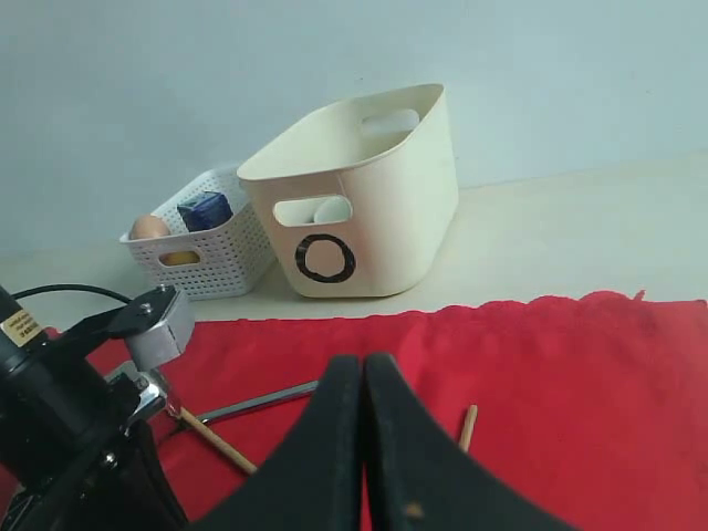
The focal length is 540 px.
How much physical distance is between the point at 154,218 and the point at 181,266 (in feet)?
0.27

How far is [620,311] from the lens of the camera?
42.1 centimetres

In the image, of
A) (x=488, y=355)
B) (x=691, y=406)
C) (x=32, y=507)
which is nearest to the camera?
(x=32, y=507)

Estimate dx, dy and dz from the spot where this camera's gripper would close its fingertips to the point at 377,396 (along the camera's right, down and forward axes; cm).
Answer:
(0.3, -0.7, -2.5)

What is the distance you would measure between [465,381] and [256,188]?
0.830 ft

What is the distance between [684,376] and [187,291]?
505 millimetres

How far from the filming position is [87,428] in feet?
0.86

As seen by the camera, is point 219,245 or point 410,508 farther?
point 219,245

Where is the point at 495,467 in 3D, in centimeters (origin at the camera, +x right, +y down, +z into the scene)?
(8.8, 13.8, 34.1)

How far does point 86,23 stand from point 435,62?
475mm

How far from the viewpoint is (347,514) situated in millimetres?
64

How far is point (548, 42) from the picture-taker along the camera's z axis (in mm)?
623

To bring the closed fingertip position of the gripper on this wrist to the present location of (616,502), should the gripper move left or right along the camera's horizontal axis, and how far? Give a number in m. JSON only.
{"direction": "right", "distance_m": 0.139}

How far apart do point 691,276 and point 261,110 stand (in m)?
0.55

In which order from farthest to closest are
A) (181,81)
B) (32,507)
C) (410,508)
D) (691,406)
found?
1. (181,81)
2. (691,406)
3. (32,507)
4. (410,508)

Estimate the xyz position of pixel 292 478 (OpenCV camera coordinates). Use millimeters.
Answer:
(-8, 31, 72)

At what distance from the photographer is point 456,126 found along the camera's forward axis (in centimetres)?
69.7

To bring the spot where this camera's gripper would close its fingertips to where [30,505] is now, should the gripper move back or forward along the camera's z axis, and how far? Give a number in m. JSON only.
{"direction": "forward", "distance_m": 0.119}

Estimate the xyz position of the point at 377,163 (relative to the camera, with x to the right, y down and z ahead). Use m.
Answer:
(0.021, -0.069, 0.462)

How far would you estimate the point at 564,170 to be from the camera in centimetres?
69.1

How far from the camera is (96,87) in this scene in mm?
795

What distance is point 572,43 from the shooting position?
0.62m

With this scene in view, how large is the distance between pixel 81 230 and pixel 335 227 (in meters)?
0.63

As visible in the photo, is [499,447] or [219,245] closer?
[499,447]

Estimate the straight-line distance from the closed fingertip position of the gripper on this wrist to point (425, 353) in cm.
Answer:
32.8

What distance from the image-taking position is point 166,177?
85.2 cm
